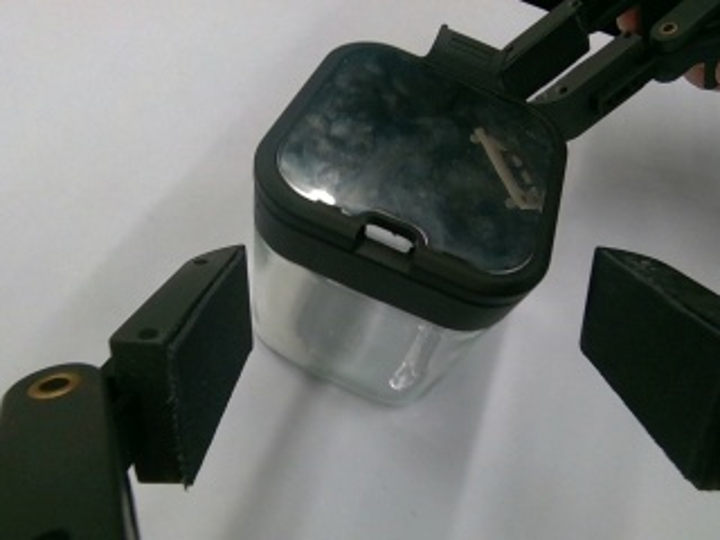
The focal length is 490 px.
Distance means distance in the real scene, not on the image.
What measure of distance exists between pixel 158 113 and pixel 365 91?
0.140 m

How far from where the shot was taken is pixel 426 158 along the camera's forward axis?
0.125 metres

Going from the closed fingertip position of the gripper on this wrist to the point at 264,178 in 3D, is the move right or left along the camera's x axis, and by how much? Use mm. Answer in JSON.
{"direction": "left", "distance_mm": 34}

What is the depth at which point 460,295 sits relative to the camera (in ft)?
0.351

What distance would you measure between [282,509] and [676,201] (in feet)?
0.860

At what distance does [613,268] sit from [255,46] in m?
0.248

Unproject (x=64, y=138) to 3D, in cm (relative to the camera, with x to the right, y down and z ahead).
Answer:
(-12.9, -5.7, 21.4)

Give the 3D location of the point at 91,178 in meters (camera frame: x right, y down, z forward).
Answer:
(-0.112, -0.038, 0.205)

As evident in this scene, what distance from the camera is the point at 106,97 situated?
0.232 metres

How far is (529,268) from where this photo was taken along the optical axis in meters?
0.112

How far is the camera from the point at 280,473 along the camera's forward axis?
156 millimetres

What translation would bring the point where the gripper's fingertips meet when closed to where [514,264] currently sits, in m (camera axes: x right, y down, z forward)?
(0.023, -0.003, 0.000)

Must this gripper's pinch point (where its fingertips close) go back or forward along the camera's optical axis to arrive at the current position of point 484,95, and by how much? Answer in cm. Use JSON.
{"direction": "forward", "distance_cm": 3.1}

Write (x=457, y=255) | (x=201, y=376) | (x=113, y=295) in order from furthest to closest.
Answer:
(x=113, y=295)
(x=457, y=255)
(x=201, y=376)

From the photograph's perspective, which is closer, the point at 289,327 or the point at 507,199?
the point at 507,199

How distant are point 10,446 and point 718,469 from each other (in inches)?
3.73

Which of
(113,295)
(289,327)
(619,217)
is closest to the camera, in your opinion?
(289,327)

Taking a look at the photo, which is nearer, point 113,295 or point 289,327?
point 289,327

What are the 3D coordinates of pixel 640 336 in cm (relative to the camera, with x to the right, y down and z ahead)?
(4.8, 1.1, 8.3)

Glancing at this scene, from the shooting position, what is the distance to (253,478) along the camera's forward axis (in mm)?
154

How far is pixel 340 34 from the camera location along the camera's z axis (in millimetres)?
298

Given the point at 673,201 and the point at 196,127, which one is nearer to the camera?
the point at 196,127

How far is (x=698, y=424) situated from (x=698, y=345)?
0.038ft

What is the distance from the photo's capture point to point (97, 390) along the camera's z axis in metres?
0.066

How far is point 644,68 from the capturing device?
0.166 metres

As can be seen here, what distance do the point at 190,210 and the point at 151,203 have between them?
1.6cm

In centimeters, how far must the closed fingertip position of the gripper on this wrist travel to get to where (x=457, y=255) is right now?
1.2
